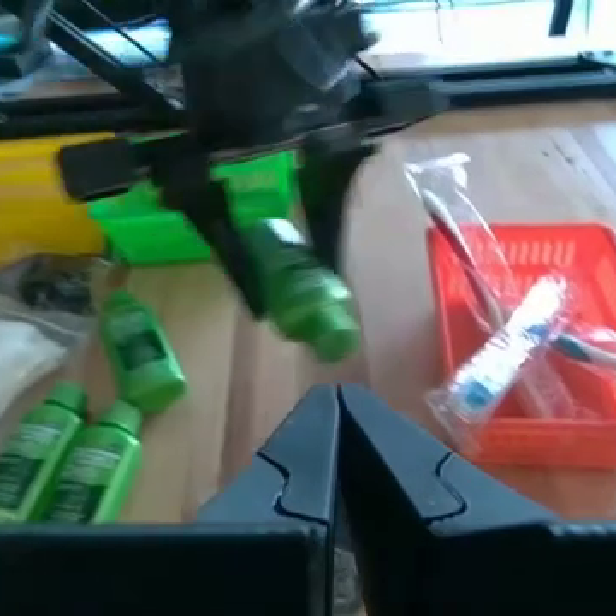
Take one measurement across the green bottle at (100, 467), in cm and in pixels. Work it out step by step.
Actual span ≈ 3.7 cm
Opposite edges: (66, 454), (132, 480)
Span in the image = √((132 − 66)² + (480 − 454)²) = 71 px
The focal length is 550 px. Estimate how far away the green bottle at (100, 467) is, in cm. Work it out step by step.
Depth = focal length × actual span / span in the image = 550 × 3.7 / 71 = 28.7 cm
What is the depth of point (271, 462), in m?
0.071
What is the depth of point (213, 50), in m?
0.220
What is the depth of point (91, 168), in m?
0.232
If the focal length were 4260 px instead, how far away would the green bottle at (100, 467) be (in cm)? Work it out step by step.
Depth = focal length × actual span / span in the image = 4260 × 3.7 / 71 = 222.0 cm
